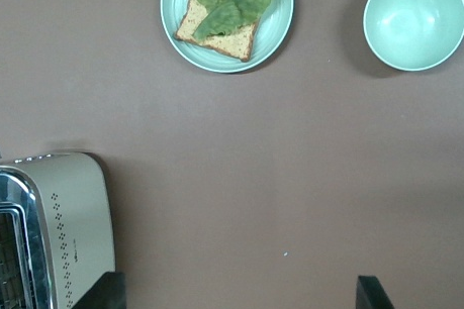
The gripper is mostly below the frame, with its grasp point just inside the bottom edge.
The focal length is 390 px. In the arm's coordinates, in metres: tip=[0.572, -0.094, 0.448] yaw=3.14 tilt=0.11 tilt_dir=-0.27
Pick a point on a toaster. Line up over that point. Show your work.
Toaster: pixel (30, 235)
Spot straight below the gripper: (289, 170)
Gap right in the image ≈ -0.308 m
Gap up in the image ≈ -0.056 m
Image right, in the arm's axes = (cos(yaw), sin(yaw)) = (cos(3.14), sin(3.14)) = (-1.000, 0.002)
Image up, in the arm's axes = (-sin(yaw), cos(yaw)) = (-0.002, -1.000)
Move = gap right × image right + gap up × image up = -0.308 × (-1.000, 0.002) + (-0.056) × (-0.002, -1.000) = (0.308, 0.055) m
Goal = tip + move = (0.572, -0.094) + (0.308, 0.055) = (0.880, -0.039) m
Distance to move = √(0.308² + 0.055²) = 0.313 m
Lined up before moving (within 0.02 m)? 0.313 ≥ 0.02, so no
